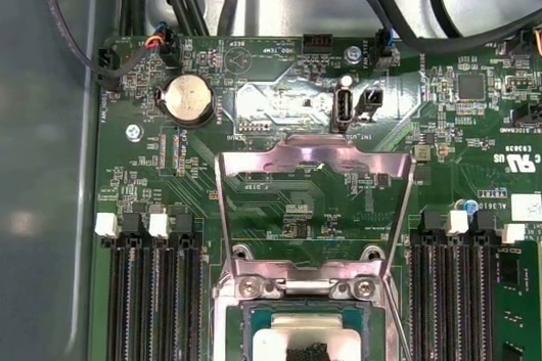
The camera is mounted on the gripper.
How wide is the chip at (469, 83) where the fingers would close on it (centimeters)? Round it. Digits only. 1
